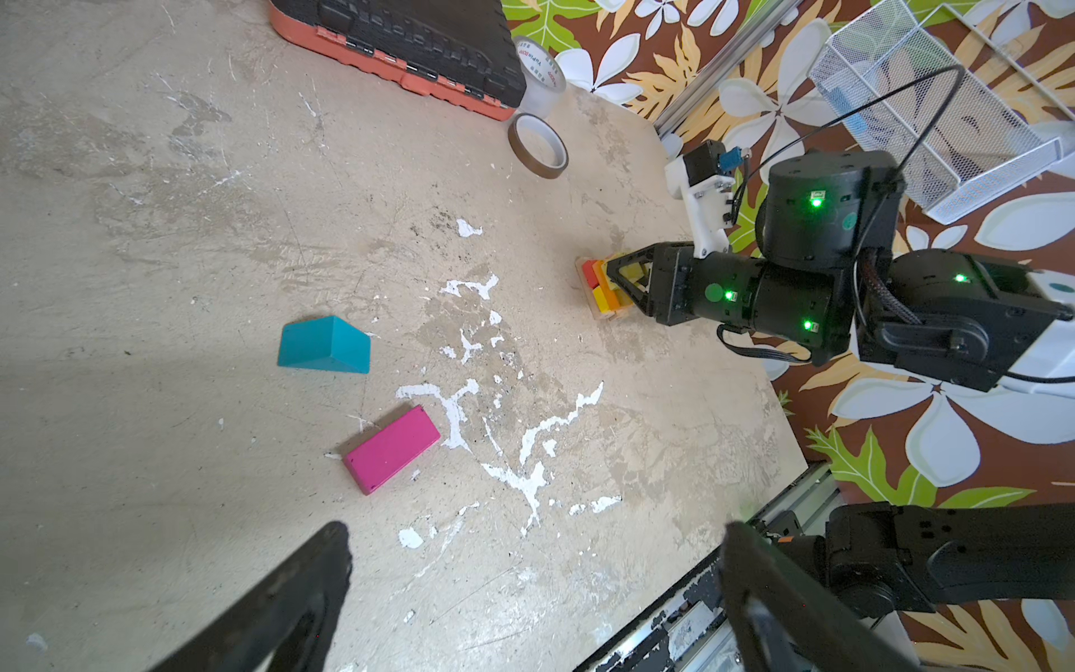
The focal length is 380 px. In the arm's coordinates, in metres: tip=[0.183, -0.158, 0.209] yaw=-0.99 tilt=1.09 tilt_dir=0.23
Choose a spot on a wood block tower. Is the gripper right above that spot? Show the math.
Wood block tower: pixel (606, 290)
Where the gripper would land: (355, 561)
Gap right in the image ≈ 0.214 m
Gap up in the image ≈ 0.255 m
Image right, in the arm's axes = (cos(yaw), sin(yaw)) = (cos(-0.99), sin(-0.99)) = (0.549, -0.836)
Image up, in the arm's axes = (-sin(yaw), cos(yaw)) = (0.836, 0.549)
Move = gap right × image right + gap up × image up = 0.214 × (0.549, -0.836) + 0.255 × (0.836, 0.549) = (0.331, -0.039) m
New position = tip + move = (0.183, -0.158) + (0.331, -0.039) = (0.514, -0.197) m
Distance to move = √(0.331² + (-0.039)²) = 0.333 m
Lined up (within 0.02 m)? 0.333 ≥ 0.02, so no
